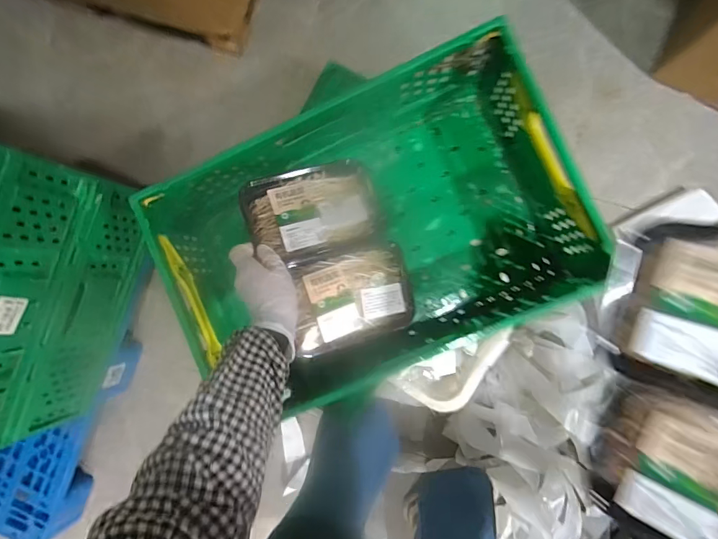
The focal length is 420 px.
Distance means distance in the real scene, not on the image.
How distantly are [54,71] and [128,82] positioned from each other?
298 millimetres

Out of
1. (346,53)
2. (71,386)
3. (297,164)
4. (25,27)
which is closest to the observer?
(297,164)

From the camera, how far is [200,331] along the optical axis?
673mm

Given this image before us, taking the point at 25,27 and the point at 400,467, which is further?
the point at 25,27

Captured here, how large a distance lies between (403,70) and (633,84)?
889 millimetres

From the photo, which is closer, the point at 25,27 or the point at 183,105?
the point at 183,105

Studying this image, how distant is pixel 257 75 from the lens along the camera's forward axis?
4.085 feet

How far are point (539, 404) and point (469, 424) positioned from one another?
193mm

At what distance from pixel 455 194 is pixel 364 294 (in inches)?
13.60

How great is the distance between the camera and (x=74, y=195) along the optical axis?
2.735 feet

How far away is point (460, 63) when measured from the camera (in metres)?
0.67

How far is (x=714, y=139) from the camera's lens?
3.671 ft

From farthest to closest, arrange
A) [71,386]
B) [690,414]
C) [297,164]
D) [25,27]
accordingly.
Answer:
[25,27]
[71,386]
[297,164]
[690,414]

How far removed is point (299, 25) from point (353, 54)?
173 mm

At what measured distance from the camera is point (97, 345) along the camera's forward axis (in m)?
1.08

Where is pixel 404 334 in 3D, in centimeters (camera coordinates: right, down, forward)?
(8.6, 12.3, 80.3)

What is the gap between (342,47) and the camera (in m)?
1.24

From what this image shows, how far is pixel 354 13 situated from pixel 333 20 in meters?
0.07

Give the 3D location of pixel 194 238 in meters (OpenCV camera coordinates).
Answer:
(-0.305, -0.057, 0.785)

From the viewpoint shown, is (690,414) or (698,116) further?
(698,116)

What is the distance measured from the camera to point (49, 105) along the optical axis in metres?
1.37

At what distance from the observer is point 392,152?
802 millimetres

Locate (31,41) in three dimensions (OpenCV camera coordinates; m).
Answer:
(-1.075, -0.750, 1.394)
